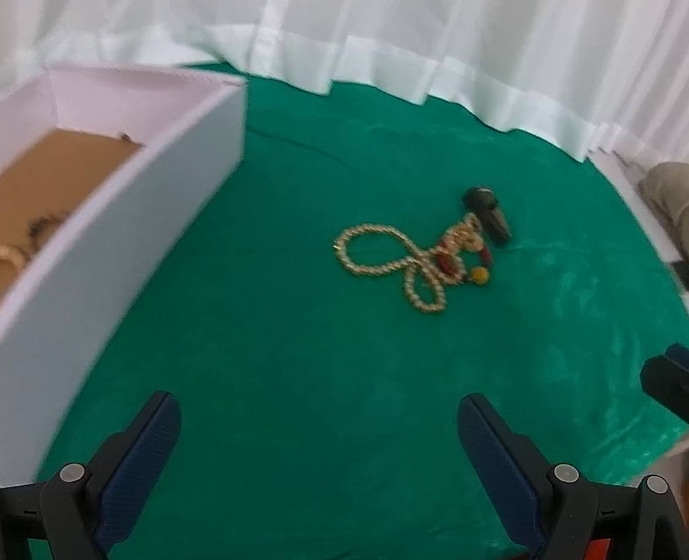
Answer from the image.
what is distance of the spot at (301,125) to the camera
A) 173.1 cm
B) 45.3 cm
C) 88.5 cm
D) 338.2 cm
B
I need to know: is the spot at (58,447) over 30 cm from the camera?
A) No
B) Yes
A
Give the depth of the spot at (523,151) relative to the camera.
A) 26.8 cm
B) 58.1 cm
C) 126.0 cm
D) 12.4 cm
B
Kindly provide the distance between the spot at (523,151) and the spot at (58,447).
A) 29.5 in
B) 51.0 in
A
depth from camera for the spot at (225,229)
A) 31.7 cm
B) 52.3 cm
A
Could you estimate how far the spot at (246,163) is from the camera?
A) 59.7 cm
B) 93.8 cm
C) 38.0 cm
C
